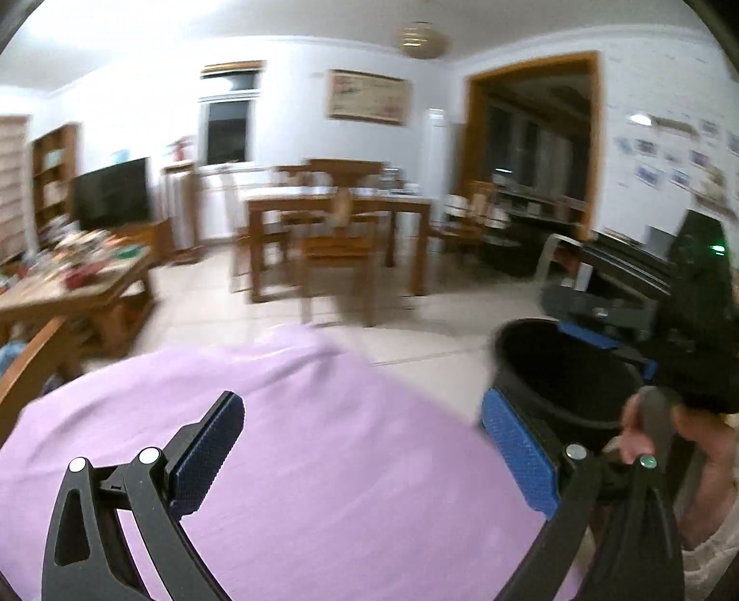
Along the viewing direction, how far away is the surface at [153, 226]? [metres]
2.45 m
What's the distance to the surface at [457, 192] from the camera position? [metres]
3.66 m
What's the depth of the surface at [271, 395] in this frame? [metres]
0.26 m
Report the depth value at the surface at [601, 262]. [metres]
1.40 m
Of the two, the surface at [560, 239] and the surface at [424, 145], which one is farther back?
the surface at [424, 145]
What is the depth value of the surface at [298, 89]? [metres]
2.83 m
